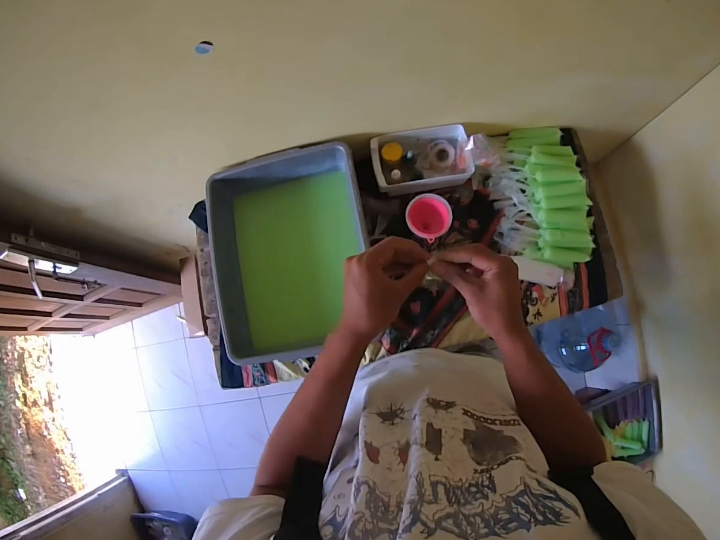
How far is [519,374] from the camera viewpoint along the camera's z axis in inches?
16.31

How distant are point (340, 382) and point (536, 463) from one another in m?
0.243

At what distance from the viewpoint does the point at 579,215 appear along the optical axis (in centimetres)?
70.7

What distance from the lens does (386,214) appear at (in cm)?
79.0

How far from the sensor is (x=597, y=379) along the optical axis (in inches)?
49.53

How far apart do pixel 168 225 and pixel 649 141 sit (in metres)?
1.299

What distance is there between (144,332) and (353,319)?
5.047 ft

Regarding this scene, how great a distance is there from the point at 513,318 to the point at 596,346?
781mm

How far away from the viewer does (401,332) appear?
2.505ft

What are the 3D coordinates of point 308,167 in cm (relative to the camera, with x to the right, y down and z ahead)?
(-11.2, -21.6, 76.4)

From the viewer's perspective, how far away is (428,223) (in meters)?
0.756

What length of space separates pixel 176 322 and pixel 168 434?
1.802 feet

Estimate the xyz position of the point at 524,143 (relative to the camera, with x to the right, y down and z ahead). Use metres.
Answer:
(0.382, -0.302, 0.783)

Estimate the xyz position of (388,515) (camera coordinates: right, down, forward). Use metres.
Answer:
(0.018, 0.198, 0.253)

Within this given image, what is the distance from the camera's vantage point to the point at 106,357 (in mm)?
1589

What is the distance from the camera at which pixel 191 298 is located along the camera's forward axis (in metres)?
1.179

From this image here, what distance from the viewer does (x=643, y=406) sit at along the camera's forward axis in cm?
97.0

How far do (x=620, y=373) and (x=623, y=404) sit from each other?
0.146 metres
